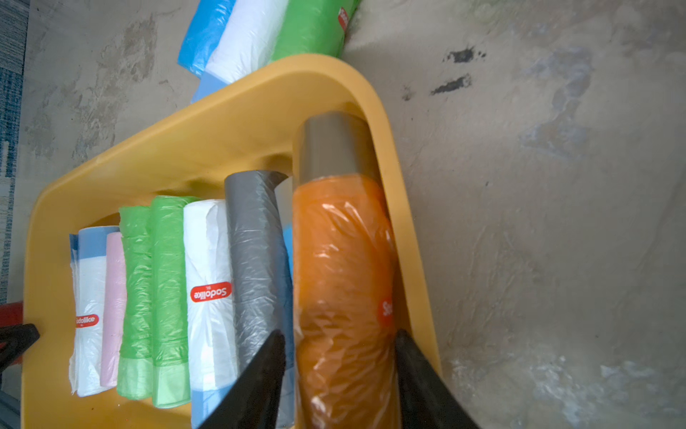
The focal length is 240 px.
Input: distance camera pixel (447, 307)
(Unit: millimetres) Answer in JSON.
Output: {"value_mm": 148}
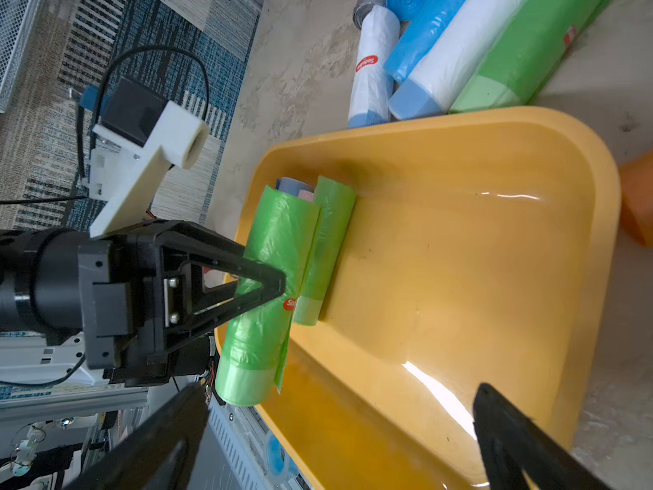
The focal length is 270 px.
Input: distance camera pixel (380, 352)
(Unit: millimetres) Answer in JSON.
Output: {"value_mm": 257}
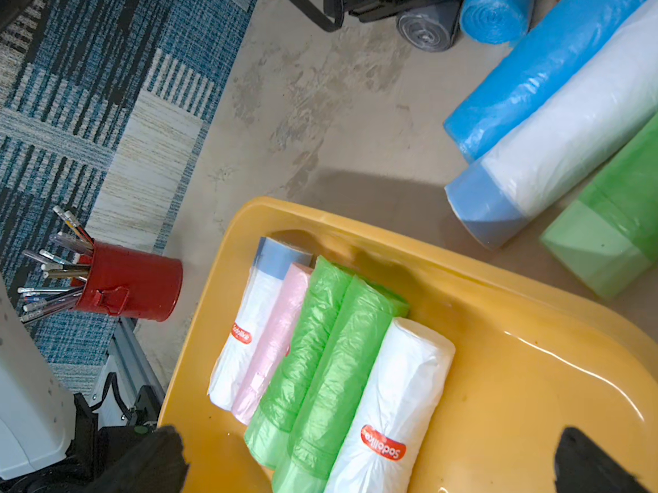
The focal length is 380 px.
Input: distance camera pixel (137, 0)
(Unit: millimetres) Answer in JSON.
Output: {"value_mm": 647}
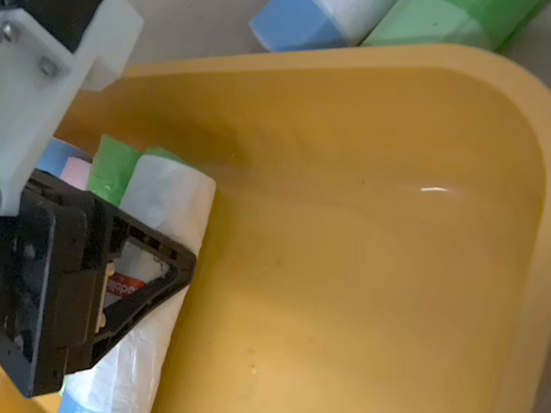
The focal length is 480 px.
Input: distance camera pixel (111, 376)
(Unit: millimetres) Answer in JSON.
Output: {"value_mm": 218}
